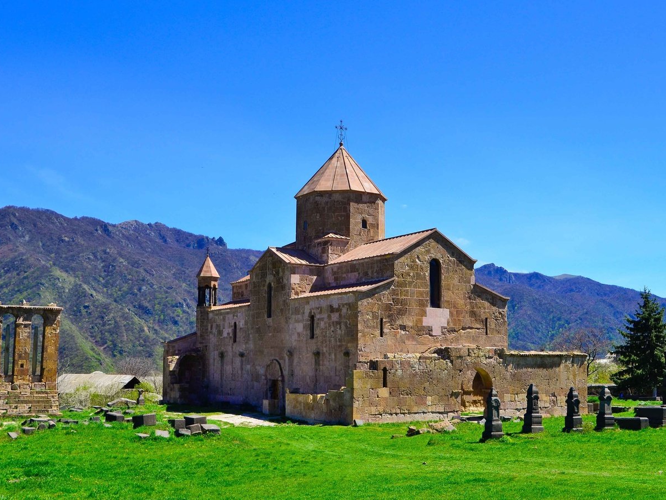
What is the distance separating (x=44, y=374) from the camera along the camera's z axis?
3110 centimetres

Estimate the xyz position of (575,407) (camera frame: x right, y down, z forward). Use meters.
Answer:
(6.64, 4.30, 21.21)

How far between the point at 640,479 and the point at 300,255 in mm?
20684

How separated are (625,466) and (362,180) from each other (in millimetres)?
20997

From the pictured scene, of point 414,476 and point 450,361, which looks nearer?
point 414,476

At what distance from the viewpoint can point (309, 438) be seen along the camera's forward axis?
72.6 feet

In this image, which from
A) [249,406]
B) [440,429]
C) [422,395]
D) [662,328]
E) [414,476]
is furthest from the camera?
[662,328]

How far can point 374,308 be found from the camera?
88.7 feet

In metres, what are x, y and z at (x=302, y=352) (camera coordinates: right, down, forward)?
(-1.16, 3.93, 29.64)

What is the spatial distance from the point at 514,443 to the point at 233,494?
7750 millimetres

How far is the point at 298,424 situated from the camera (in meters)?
26.3

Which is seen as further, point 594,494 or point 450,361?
point 450,361

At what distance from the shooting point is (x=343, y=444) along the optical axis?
2071 cm

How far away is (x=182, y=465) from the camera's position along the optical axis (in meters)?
17.4

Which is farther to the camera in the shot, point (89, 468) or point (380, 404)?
point (380, 404)

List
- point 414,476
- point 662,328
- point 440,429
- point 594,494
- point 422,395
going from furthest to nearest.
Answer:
point 662,328, point 422,395, point 440,429, point 414,476, point 594,494

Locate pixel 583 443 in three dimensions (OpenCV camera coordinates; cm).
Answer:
(593, 458, 1838)

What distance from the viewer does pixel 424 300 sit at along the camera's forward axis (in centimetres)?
2847

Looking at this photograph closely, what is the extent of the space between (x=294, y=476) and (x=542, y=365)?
1540 centimetres

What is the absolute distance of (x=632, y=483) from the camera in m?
13.3

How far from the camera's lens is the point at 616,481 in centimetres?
1347

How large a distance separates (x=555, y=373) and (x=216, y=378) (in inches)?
633

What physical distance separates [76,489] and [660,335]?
112ft
